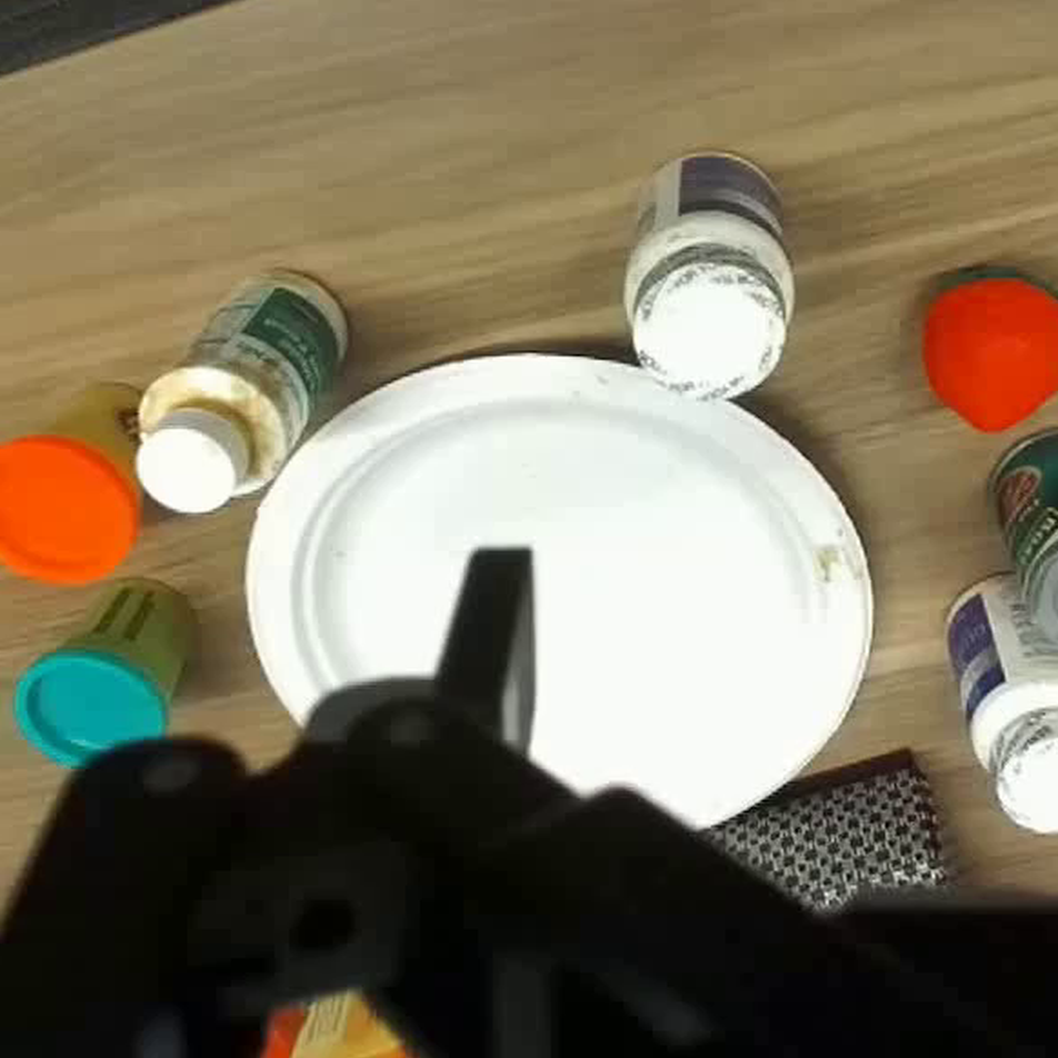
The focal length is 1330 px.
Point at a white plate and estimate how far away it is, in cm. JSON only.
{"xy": [544, 453], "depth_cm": 45.7}
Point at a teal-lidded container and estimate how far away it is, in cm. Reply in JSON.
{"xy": [100, 684], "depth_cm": 45.0}
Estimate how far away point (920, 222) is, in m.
0.414
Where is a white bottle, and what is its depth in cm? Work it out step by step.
Pixel: (229, 402)
Endpoints: (187, 348), (295, 443)
Apparent size = √((295 - 187)² + (443 - 348)²) = 144 px
Physical size ≈ 4.0 cm
Distance from the camera = focal length × physical size / apparent size = 1330 × 4.0 / 144 = 36.9 cm
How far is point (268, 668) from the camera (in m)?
0.487
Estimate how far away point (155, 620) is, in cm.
47.6
